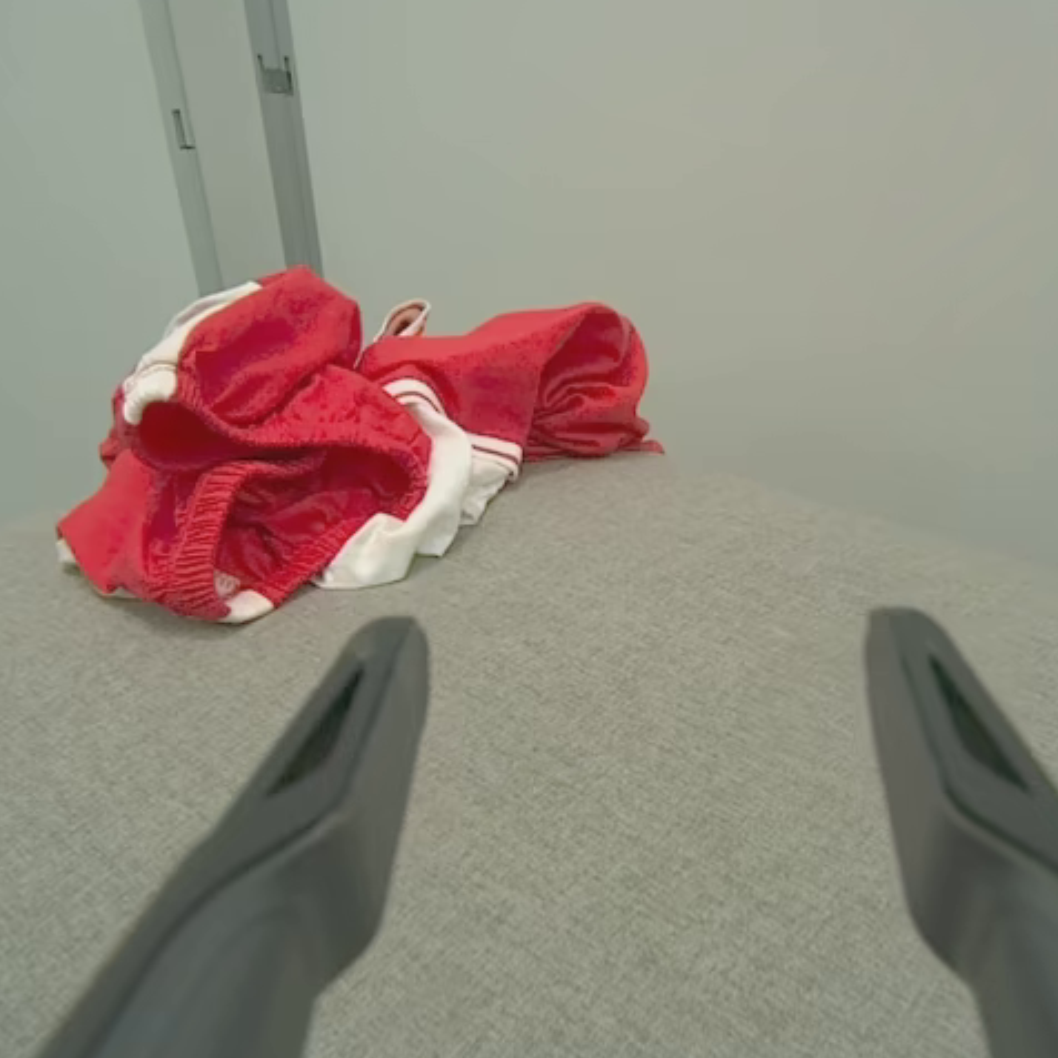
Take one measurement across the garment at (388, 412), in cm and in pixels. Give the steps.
Physical size ≈ 26.0 cm
Opposite edges: (97, 492), (640, 344)
Apparent size = sqrt((640 - 97)^2 + (492 - 344)^2) = 563 px
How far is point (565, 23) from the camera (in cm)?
83.1
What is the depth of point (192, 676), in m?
0.365
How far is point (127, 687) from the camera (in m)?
0.363
